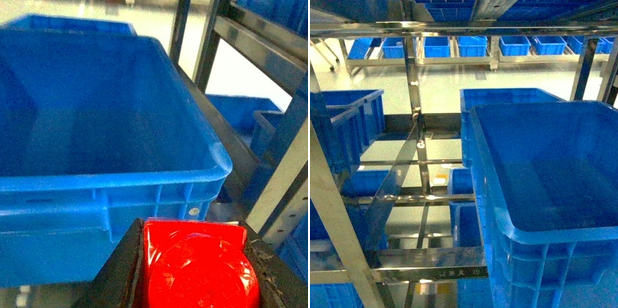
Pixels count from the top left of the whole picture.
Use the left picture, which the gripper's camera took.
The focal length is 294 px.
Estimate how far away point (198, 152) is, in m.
0.309
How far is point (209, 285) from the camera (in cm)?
6.8
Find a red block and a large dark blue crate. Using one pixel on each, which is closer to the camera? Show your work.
Red block: pixel (197, 279), depth ≈ 6.8 cm
Large dark blue crate: pixel (66, 129), depth ≈ 58.6 cm
Depths: 6.8 < 58.6
Answer: red block
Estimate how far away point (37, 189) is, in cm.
20.6
